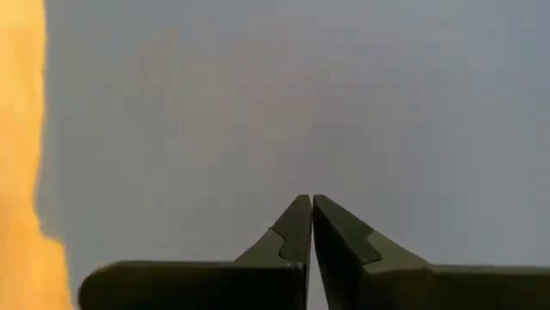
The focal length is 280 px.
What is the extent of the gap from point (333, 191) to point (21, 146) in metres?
0.172

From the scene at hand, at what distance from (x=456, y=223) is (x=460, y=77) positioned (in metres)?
0.075

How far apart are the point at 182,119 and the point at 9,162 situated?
102mm

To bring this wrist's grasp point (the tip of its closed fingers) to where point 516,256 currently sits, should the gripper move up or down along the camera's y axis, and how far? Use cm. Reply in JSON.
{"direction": "down", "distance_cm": 3.2}

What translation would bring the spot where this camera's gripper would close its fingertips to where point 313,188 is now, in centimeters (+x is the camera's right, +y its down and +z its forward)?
(0.9, -0.3, 3.7)

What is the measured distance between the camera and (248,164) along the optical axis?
145mm

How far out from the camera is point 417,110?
0.461 feet

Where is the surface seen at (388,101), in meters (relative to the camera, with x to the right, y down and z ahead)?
(0.056, -0.028, 0.140)

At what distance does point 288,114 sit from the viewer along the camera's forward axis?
0.142 meters

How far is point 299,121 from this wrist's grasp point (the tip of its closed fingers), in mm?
50

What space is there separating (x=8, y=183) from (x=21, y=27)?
8.5 cm

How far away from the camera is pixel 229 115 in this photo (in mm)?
143

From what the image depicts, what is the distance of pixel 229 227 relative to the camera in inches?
5.86

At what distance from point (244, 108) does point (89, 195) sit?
0.098 metres

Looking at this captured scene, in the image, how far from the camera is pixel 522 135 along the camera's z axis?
0.140 m

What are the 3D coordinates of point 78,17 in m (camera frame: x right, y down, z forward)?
(-0.105, -0.074, 0.146)

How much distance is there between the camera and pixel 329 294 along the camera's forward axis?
0.071 m

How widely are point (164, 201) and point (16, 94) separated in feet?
0.328

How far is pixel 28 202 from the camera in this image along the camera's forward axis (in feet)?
0.502

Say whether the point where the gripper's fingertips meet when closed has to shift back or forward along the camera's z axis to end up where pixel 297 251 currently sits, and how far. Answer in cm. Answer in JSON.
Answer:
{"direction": "back", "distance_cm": 4.8}

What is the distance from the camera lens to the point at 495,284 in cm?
3.5

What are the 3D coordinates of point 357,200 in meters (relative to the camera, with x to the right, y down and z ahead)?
(0.042, 0.022, 0.145)
